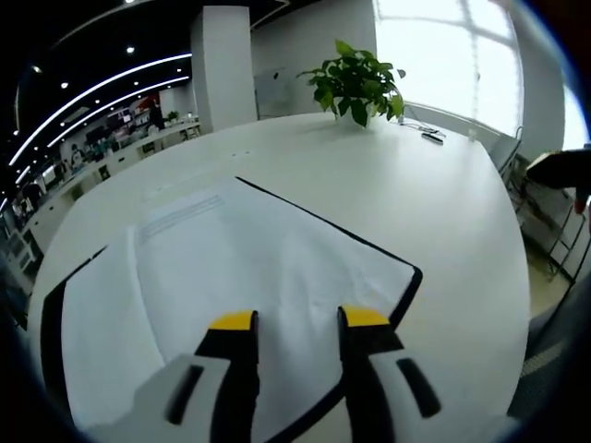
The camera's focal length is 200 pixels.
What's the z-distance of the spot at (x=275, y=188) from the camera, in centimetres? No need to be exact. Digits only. 28
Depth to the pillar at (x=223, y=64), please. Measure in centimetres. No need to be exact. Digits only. 184
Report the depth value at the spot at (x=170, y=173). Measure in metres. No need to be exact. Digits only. 0.40
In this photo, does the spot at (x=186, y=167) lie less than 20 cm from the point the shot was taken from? No
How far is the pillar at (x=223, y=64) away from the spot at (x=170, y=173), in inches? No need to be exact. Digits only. 101
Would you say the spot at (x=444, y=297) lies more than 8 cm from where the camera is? Yes
